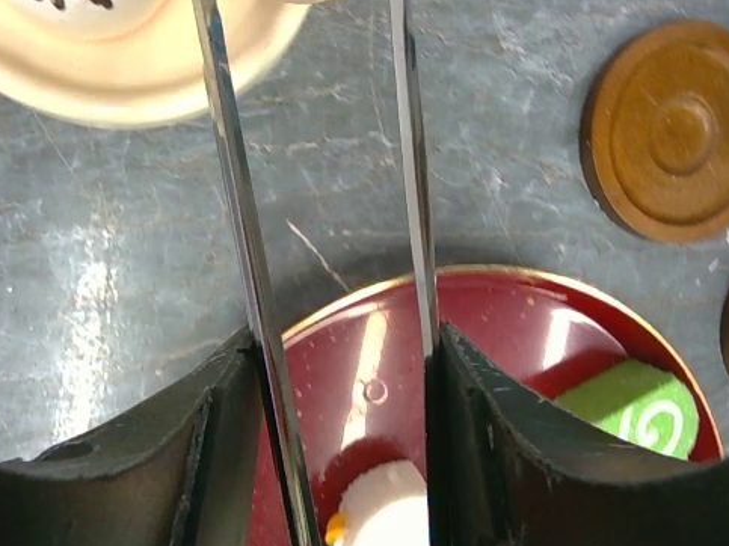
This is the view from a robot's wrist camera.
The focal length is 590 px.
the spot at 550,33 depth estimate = 0.281 m
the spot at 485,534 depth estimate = 0.093 m
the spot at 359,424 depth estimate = 0.280 m
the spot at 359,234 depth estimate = 0.272 m
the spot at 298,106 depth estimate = 0.257 m
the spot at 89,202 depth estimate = 0.242 m
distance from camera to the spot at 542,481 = 0.066 m
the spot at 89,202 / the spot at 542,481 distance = 0.227 m
